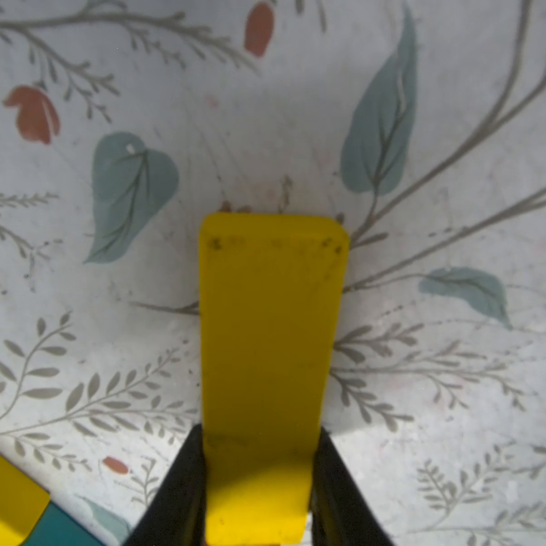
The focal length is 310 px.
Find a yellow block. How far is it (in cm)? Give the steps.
Position in the image: (246, 396)
Opposite edges: (202, 379), (326, 379)
Apparent size = 326 − 202 = 124 px
True size ≈ 3.0 cm
Depth = focal length × true size / apparent size = 310 × 3.0 / 124 = 7.5 cm
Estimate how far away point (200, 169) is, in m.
0.070
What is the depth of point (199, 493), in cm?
7.6
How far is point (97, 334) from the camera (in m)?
0.087
